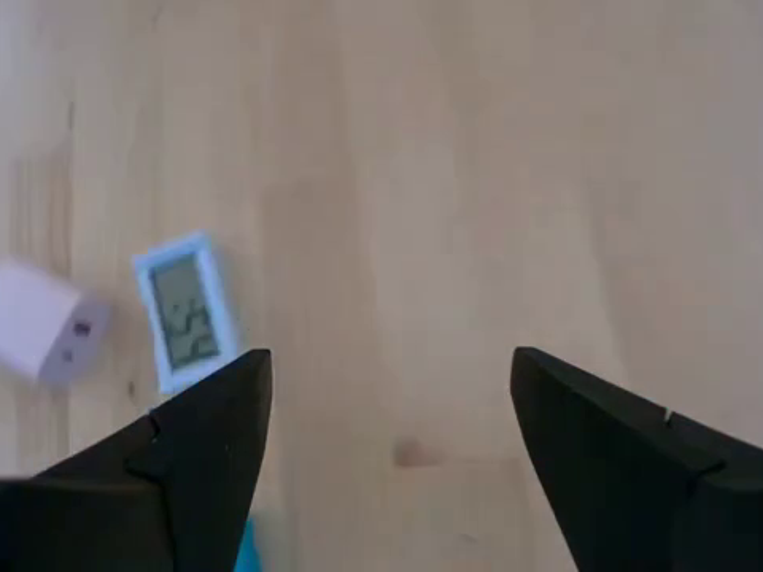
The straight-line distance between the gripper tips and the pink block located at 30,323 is 0.174 m.
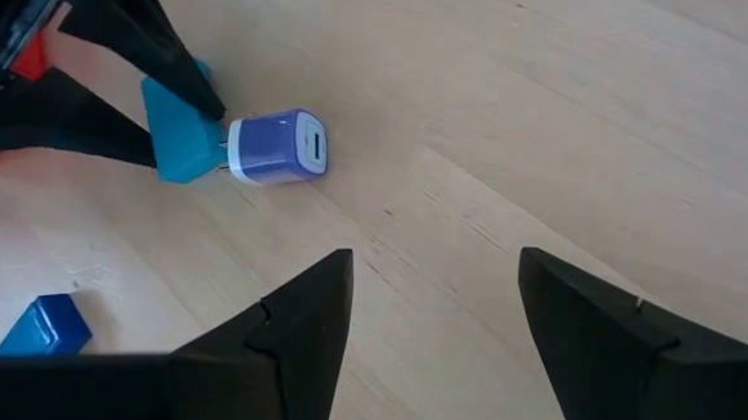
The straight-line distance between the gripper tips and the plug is 0.102 m.
